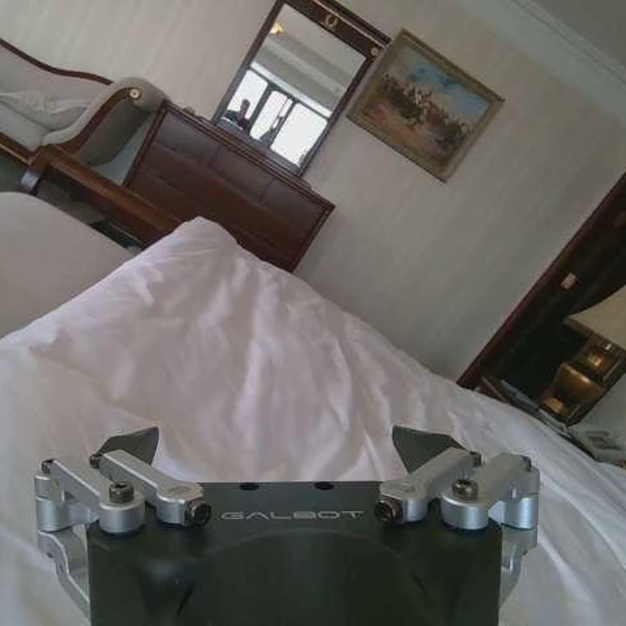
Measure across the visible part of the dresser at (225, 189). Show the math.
Real size ≈ 112.5 cm
Edge pixels: (145, 140), (309, 241)
Size in the image = sqrt((309 - 145)^2 + (241 - 140)^2) = 193 px
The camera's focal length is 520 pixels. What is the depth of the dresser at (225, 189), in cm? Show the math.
Distance from the camera = focal length * real size / size in the image = 520 * 112.5 / 193 = 303.1 cm
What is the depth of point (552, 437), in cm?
147.8
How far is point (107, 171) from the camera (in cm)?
339.7
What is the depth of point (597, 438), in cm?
215.5
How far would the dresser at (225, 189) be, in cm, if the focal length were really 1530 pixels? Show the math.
Distance from the camera = focal length * real size / size in the image = 1530 * 112.5 / 193 = 891.8 cm
